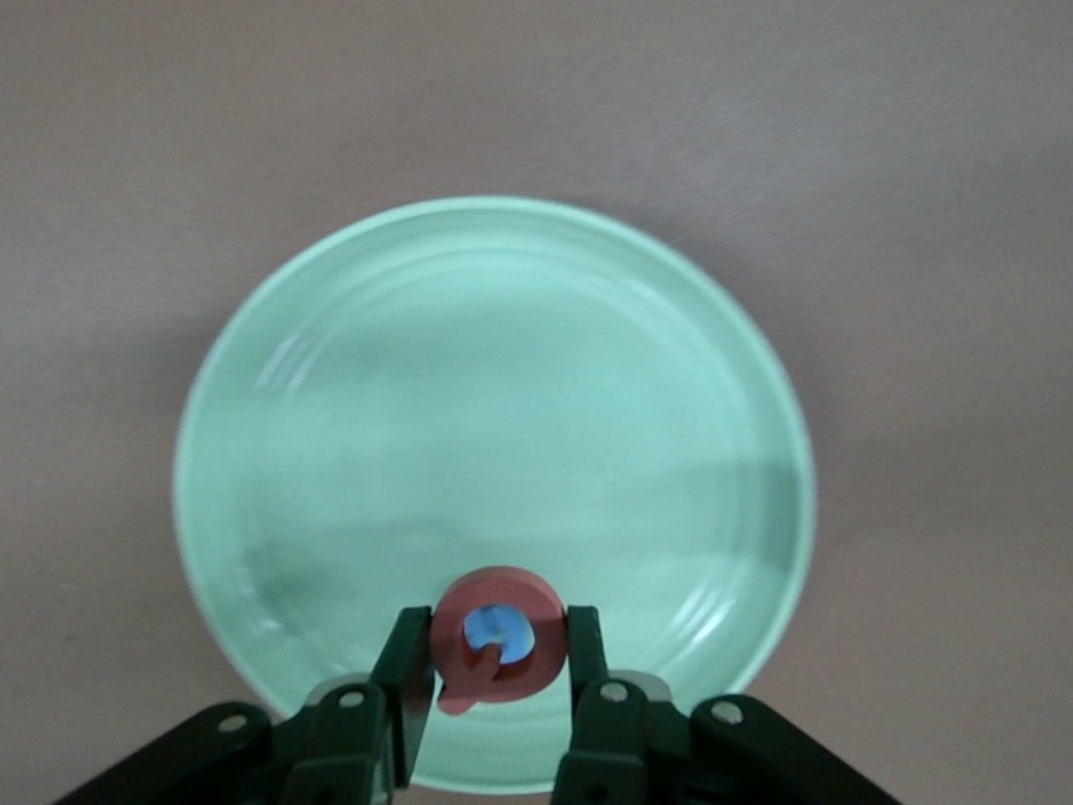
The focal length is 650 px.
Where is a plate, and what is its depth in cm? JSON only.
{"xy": [471, 384], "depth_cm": 21.5}
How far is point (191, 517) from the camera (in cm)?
20.3
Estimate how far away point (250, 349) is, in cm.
19.7
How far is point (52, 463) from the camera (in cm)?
23.1
